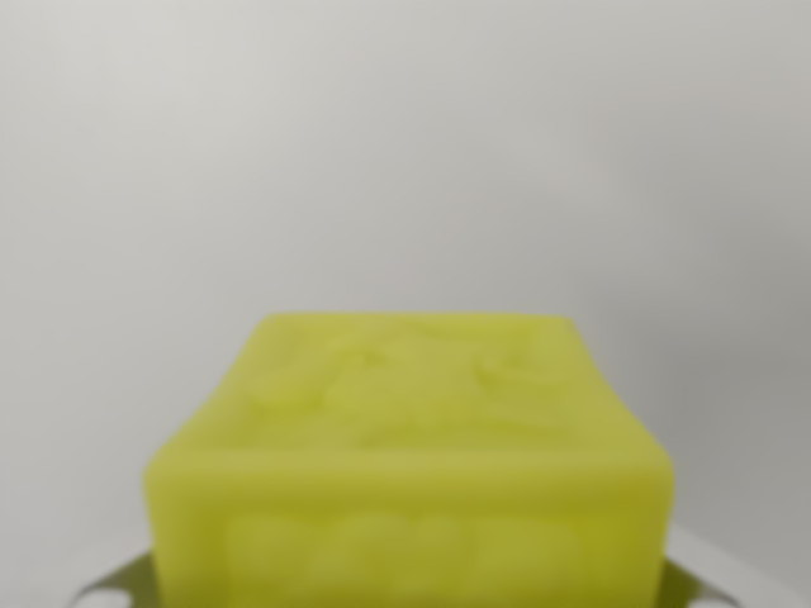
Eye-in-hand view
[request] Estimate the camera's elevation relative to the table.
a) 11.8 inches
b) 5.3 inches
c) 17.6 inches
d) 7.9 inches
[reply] a
